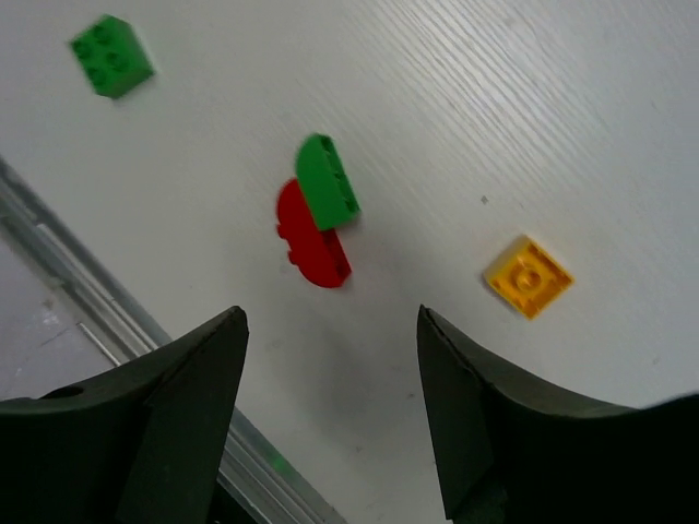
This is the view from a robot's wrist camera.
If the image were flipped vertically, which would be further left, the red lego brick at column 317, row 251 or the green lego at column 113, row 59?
the green lego
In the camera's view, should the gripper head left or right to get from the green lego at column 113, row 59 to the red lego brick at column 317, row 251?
right
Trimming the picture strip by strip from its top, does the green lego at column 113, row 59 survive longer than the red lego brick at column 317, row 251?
no
